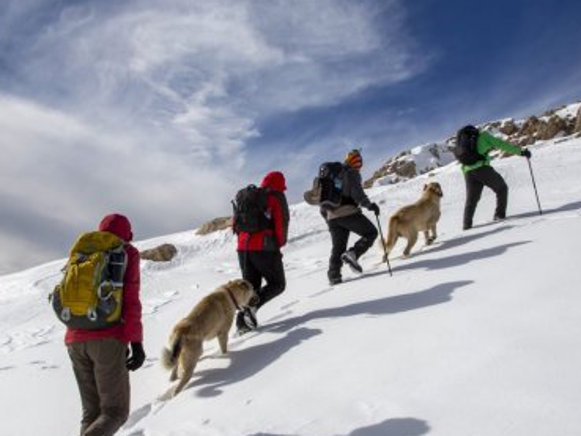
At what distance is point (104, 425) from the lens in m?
3.32

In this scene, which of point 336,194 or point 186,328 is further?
point 336,194

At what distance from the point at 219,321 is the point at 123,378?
185cm

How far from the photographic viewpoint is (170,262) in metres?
14.3

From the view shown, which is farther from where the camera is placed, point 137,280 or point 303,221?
point 303,221

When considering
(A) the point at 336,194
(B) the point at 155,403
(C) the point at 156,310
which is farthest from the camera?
(C) the point at 156,310

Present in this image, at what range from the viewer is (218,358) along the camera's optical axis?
5554mm

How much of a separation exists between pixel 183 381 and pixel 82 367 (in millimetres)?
1268

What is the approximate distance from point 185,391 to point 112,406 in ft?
4.08

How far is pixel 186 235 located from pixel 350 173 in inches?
458

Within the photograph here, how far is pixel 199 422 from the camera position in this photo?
365 cm

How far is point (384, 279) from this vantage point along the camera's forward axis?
677cm

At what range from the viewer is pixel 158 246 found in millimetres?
15547

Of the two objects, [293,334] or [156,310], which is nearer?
[293,334]

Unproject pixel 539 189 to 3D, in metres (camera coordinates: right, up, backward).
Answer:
(6.57, 0.75, -11.50)

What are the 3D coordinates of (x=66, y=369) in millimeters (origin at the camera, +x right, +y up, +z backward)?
(-3342, -2269, -7017)

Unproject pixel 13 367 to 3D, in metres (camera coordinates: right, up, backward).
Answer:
(-4.48, -2.42, -7.62)

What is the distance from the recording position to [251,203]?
6143 millimetres

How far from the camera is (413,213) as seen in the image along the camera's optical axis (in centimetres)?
818

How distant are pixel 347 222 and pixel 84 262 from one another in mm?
4489

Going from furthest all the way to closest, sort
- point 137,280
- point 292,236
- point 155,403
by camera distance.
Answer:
point 292,236 > point 155,403 > point 137,280

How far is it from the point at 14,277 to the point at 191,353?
542 inches

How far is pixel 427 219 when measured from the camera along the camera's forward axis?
27.5 feet
